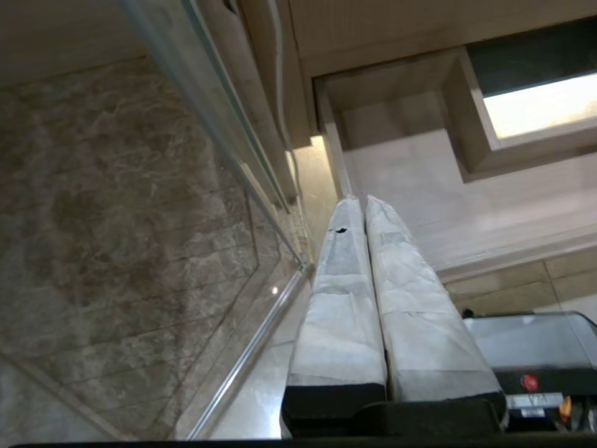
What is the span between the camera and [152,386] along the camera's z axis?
0.915 metres

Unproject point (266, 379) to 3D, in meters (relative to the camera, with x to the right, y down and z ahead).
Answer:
(-0.071, 0.349, 0.905)

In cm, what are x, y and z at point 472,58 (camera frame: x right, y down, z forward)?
(36.3, -34.6, 82.5)

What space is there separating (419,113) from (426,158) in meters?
0.094

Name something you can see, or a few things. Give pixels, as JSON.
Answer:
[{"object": "glass panel", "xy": [227, 124]}]

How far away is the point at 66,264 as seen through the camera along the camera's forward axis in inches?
39.89

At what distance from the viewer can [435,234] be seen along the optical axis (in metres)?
0.714

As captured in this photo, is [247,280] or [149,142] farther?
[149,142]

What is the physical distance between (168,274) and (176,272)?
2.1 centimetres

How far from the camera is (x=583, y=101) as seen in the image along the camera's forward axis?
2.540 ft

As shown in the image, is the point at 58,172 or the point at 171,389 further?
the point at 58,172

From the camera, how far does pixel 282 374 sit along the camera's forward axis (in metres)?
0.905

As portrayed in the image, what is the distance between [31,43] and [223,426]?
102.9 centimetres

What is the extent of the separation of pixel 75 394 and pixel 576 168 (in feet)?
3.764

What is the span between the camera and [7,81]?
1.158 m

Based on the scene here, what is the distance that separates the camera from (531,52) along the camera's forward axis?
32.33 inches

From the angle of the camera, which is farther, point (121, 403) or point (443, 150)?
point (121, 403)

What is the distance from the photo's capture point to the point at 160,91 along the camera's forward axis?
43.90 inches
